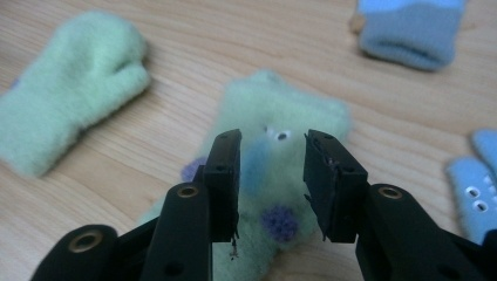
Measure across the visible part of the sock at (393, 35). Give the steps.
Real size ~ 6.1 cm
Opposite edges: (360, 35), (455, 35)
Apparent size = 455 - 360 = 95 px
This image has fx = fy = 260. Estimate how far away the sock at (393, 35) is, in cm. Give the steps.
Depth = focal length * real size / apparent size = 260 * 6.1 / 95 = 16.7 cm
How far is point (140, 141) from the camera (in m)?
0.153
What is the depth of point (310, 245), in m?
0.121
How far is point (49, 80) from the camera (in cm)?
15.3
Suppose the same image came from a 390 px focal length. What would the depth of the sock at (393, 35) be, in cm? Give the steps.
Depth = focal length * real size / apparent size = 390 * 6.1 / 95 = 25.0 cm
